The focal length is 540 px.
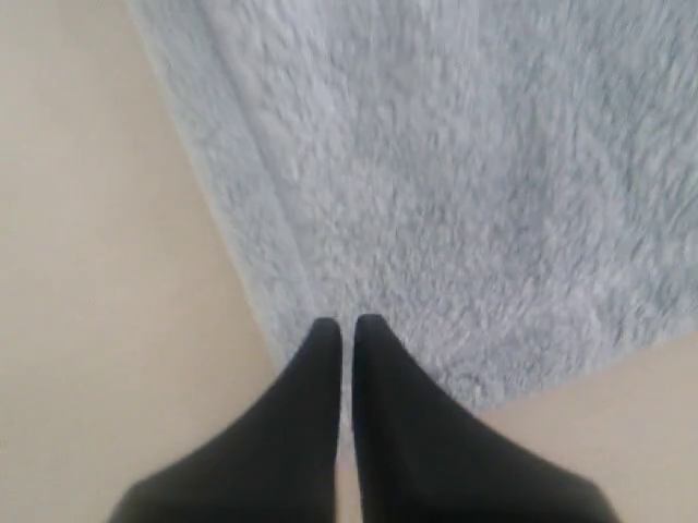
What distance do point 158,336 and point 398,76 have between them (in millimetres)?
102

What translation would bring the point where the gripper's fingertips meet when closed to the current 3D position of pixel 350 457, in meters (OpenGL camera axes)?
(0.000, -0.039, -0.053)

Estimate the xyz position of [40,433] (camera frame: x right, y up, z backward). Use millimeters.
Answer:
(-95, -61, -169)

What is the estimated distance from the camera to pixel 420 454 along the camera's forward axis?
0.064 metres

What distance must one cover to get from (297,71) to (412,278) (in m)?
0.065

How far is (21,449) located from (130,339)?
53 mm

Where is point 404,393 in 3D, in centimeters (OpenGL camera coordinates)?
(0.9, -2.4, -8.2)

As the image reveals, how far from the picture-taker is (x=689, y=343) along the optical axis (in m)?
0.164

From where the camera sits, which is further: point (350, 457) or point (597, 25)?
point (350, 457)

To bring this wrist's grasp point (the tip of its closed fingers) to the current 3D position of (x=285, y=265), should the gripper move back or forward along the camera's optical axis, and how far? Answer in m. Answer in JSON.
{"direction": "forward", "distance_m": 0.036}

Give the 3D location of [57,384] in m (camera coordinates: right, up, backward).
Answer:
(-0.088, -0.045, -0.165)

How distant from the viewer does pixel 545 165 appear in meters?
0.150

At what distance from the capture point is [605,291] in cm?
16.0

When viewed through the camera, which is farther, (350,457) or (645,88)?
(350,457)

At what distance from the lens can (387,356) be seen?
0.095 metres

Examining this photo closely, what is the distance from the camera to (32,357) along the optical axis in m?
0.163

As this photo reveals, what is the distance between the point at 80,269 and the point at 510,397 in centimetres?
13.5

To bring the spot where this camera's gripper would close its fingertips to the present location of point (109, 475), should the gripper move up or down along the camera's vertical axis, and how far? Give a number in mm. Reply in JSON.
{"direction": "down", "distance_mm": 44}

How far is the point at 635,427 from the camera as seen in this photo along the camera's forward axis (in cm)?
17.1

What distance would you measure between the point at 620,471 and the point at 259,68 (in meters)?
0.166

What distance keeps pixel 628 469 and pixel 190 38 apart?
18.5 centimetres

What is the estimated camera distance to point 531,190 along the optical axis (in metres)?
0.152

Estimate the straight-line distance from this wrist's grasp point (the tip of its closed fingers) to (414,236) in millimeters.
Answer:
49

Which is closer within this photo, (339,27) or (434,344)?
(339,27)

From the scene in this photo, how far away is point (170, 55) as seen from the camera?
0.143 meters
